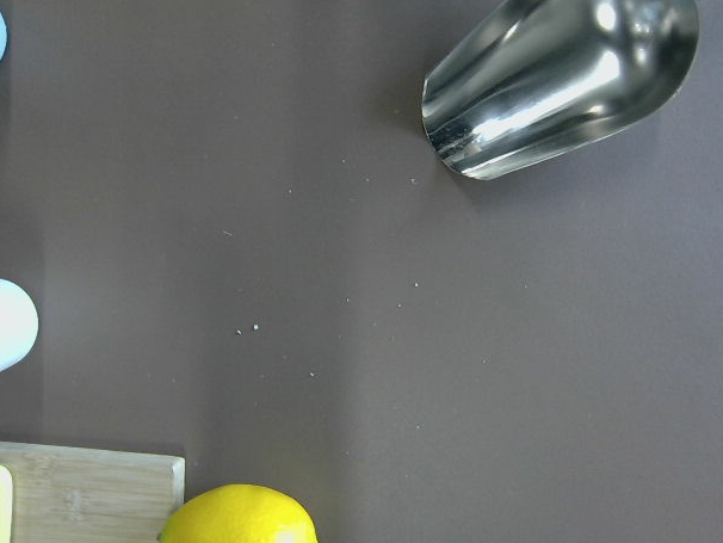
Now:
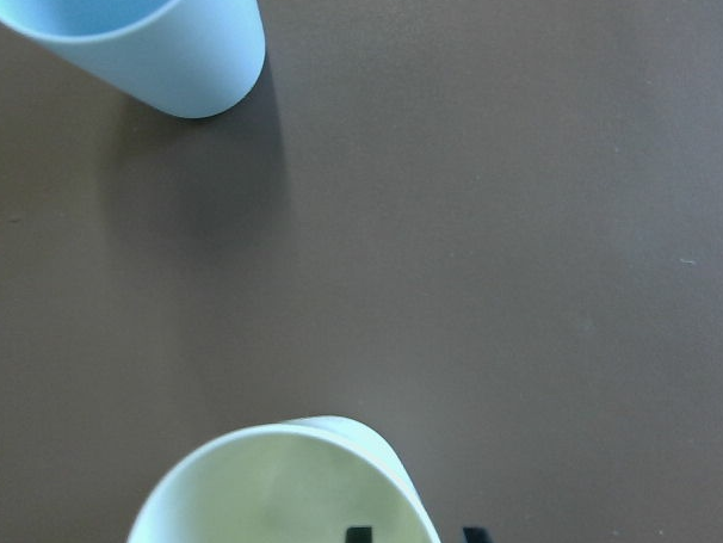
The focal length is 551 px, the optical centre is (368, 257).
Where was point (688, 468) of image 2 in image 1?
[197, 348]
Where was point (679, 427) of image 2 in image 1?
[197, 325]
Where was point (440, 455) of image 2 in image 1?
[65, 313]
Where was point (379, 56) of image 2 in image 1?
[78, 64]
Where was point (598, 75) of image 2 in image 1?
[205, 106]
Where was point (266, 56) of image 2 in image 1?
[10, 48]
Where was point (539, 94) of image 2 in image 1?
[168, 111]
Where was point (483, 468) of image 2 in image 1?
[86, 325]
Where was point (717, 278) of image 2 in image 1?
[241, 246]
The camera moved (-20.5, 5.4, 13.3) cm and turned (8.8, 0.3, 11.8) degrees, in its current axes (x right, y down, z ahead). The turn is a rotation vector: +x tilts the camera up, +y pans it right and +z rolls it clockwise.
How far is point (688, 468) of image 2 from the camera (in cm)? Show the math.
Same point in image 1: (197, 348)
Lens distortion: small
Without the rotation = (197, 348) rotated by (-8.8, -0.3, -11.8) degrees = (219, 473)
Disparity in x = 219 − 688 = -469 px
Pixels from centre = 219 − 368 = -149 px
Depth = (focal length × move right − pixels from centre × move ahead) / disparity = (551 × (-20.5) − (-149) × 13.3) / (-469) = (-11295.5 − (-1981.7)) / (-469) = -9313.8 / (-469) = 19.9 cm
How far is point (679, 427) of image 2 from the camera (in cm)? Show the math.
Same point in image 1: (197, 325)
Lens distortion: small
Without the rotation = (197, 325) rotated by (-8.8, -0.3, -11.8) degrees = (215, 449)
Disparity in x = 215 − 679 = -464 px
Pixels from centre = 215 − 368 = -153 px
Depth = (focal length × move right − pixels from centre × move ahead) / disparity = (551 × (-20.5) − (-153) × 13.3) / (-464) = (-11295.5 − (-2034.9)) / (-464) = -9260.6 / (-464) = 20.0 cm
